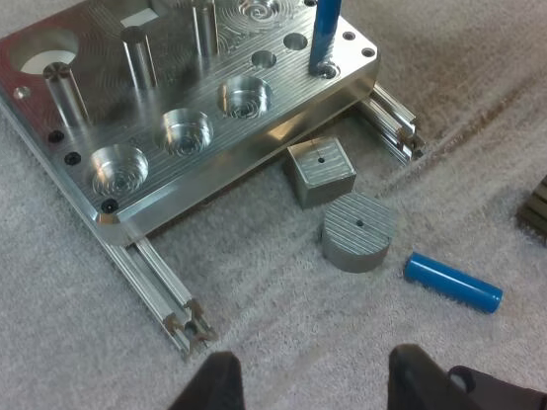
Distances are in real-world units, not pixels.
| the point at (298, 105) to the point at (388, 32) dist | 16.7 cm |
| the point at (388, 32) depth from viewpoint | 52.8 cm |
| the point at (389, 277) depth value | 40.6 cm |
